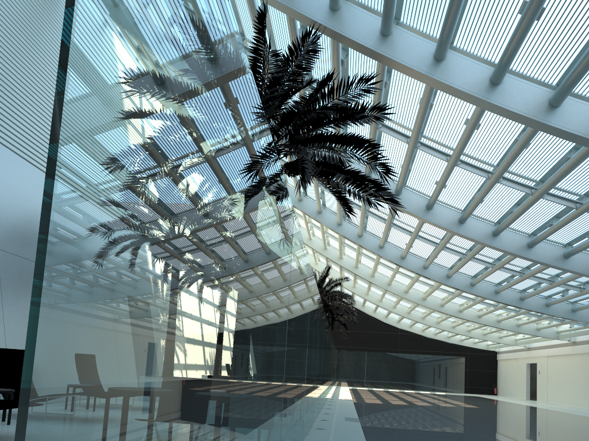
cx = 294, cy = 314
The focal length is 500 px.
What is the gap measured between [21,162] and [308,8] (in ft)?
25.2

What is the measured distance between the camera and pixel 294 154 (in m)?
9.45

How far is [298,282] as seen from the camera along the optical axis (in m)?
5.78

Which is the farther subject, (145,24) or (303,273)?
(303,273)

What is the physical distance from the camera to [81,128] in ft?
3.38

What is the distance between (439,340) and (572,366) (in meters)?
13.1

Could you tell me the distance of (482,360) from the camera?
122ft

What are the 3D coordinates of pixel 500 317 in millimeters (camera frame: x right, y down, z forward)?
(10326, 181, 25183)

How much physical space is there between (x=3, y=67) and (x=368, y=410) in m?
13.1

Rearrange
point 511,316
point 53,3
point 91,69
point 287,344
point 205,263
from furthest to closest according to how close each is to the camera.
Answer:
point 511,316 → point 53,3 → point 287,344 → point 205,263 → point 91,69

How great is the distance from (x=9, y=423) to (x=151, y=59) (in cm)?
770

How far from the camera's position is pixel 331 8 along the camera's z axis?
821cm

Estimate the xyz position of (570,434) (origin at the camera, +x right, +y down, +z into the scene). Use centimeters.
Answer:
(635, 278, 1154)

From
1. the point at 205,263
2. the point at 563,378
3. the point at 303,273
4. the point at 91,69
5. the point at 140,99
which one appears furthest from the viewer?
the point at 563,378

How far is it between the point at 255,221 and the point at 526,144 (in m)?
7.80

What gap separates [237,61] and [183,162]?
973 mm

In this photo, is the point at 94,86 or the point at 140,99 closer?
the point at 94,86

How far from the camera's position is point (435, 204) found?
13.8 meters

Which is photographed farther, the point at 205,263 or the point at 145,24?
the point at 205,263

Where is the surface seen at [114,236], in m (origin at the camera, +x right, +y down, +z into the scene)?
(-0.43, -0.18, 1.20)

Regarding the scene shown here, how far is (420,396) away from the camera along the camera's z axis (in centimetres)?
2812

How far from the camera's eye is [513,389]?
3347 centimetres

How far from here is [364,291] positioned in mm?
32034
